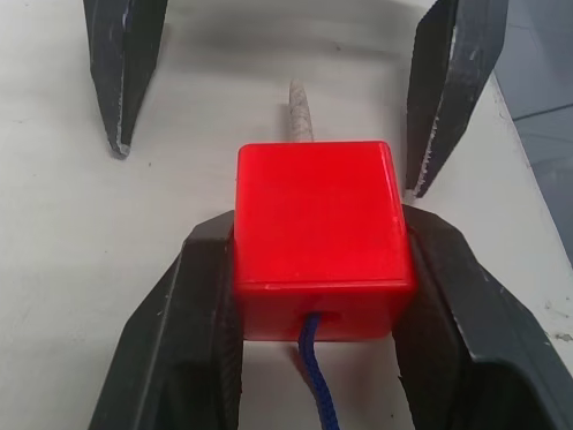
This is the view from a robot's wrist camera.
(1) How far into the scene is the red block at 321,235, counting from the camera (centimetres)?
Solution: 7.6 cm
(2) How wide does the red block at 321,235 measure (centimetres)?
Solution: 2.9 cm
